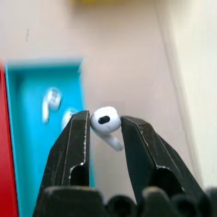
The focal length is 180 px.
the earbud at pixel [105, 122]-the point at [23, 109] closer to camera = earbud at pixel [105, 122]
extra depth of the point at [61, 29] over the point at [86, 147] (millimetres) = 120
distance the earbud at pixel [105, 122] to the point at [130, 152] (millimetres) = 22
estimated depth of the point at [64, 159] (millimetres) = 62
the point at [130, 152] z distance from camera (millimetres) = 85
the point at [125, 132] depth (millimetres) = 94
distance from camera to the point at [55, 45] (millimetres) = 183
